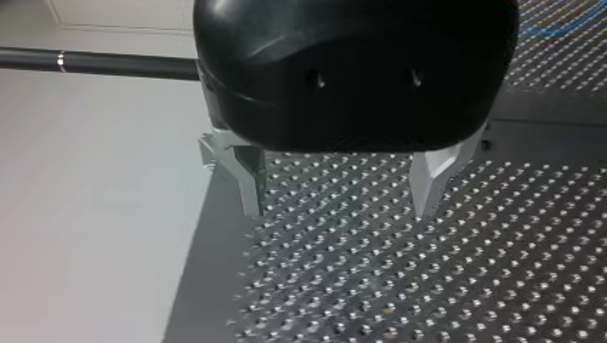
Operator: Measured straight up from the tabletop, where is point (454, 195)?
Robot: 0.000m
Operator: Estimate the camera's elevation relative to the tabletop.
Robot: 0.333m
